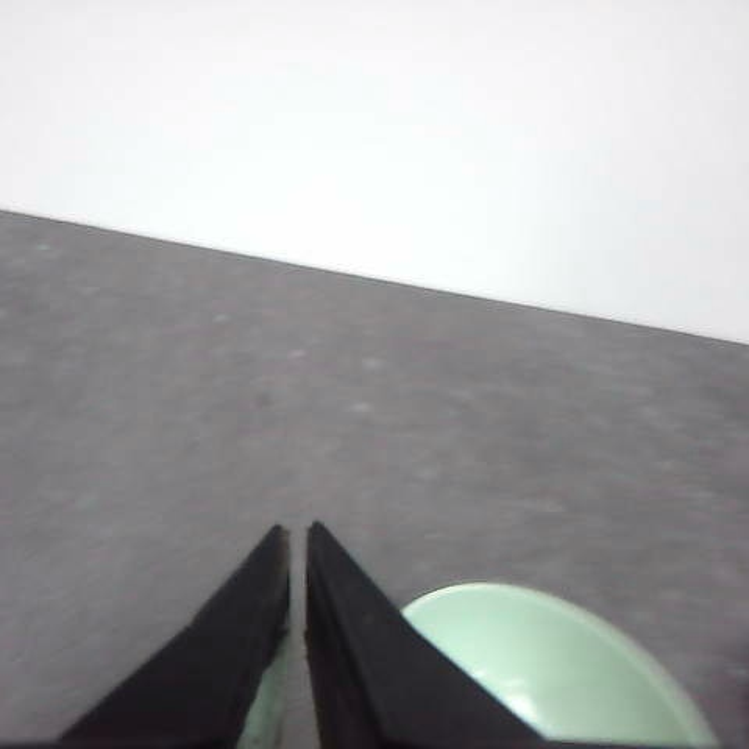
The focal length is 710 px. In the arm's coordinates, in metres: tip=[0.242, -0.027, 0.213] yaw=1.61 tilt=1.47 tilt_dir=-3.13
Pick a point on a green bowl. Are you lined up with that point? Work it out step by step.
Green bowl: pixel (553, 671)
Going straight down, the gripper lands: below the image
Gap right in the image ≈ 0.155 m
Gap up in the image ≈ 0.139 m
Image right, in the arm's axes = (cos(yaw), sin(yaw)) = (cos(1.61), sin(1.61)) = (-0.039, 0.999)
Image up, in the arm's axes = (-sin(yaw), cos(yaw)) = (-0.999, -0.039)
Move = gap right × image right + gap up × image up = 0.155 × (-0.039, 0.999) + 0.139 × (-0.999, -0.039) = (-0.145, 0.149) m
New position = tip + move = (0.242, -0.027) + (-0.145, 0.149) = (0.097, 0.122) m
Distance to move = √((-0.145)² + 0.149²) = 0.208 m
Lined up (within 0.02 m)? 0.208 ≥ 0.02, so no
